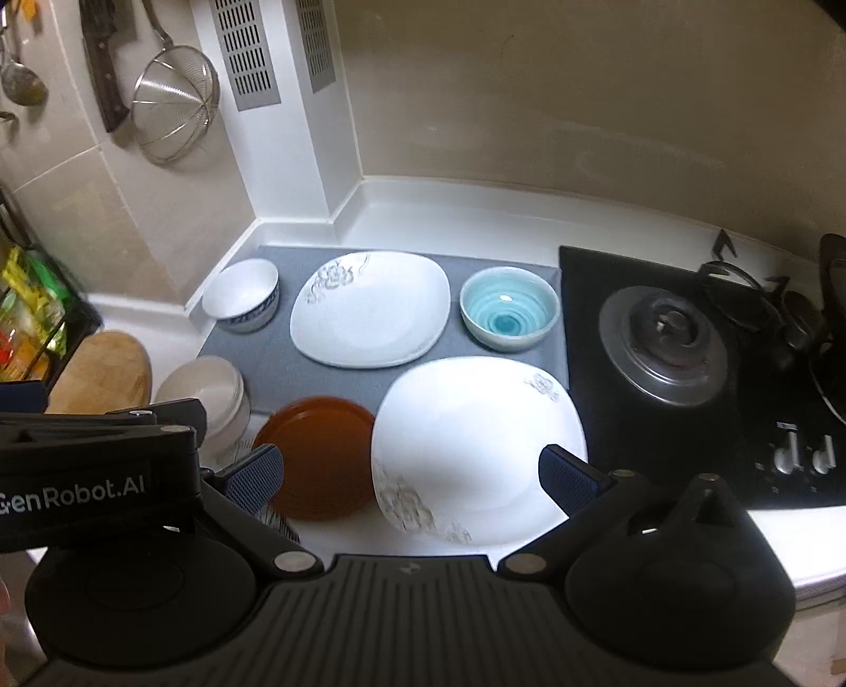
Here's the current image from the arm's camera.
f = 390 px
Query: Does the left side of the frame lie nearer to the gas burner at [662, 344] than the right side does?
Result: no
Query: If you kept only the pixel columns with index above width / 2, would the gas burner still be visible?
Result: yes
